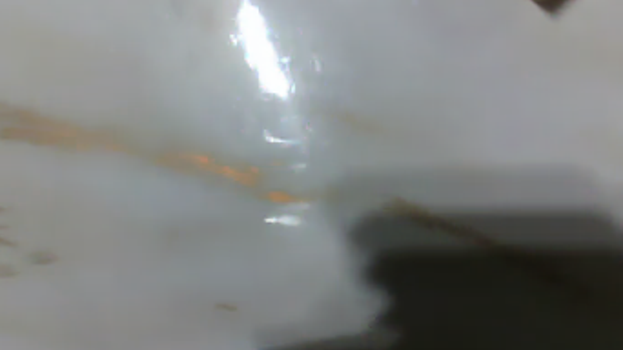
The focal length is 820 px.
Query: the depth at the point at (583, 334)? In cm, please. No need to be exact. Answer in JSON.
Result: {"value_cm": 31}
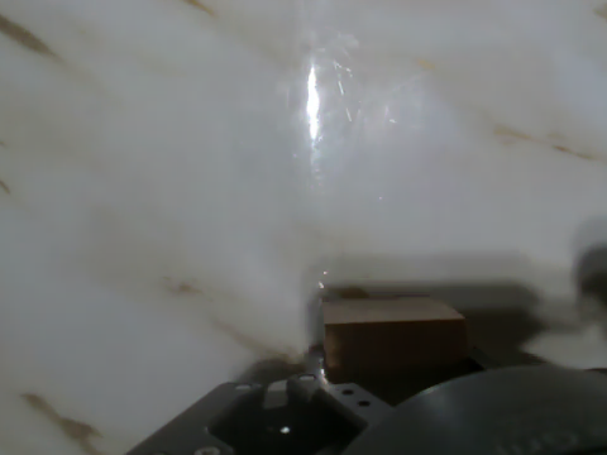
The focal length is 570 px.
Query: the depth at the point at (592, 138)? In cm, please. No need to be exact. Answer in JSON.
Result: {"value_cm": 24}
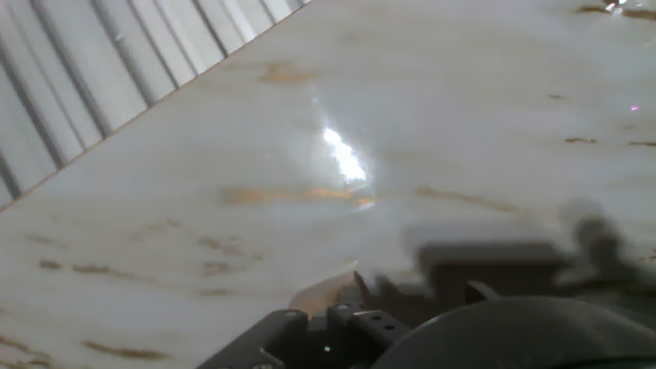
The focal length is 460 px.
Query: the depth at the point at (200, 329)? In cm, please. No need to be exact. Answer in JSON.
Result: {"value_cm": 36}
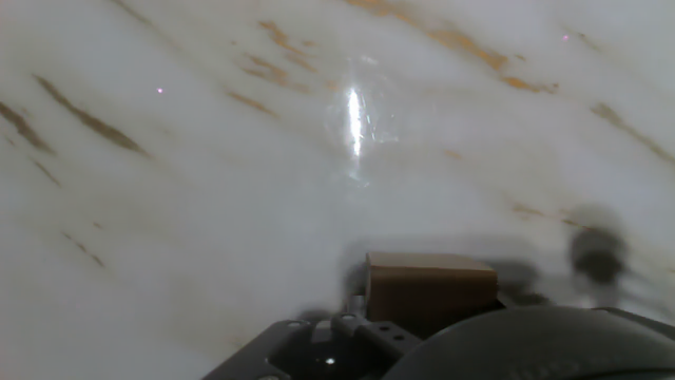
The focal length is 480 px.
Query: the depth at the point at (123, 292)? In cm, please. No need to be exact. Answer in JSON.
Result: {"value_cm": 25}
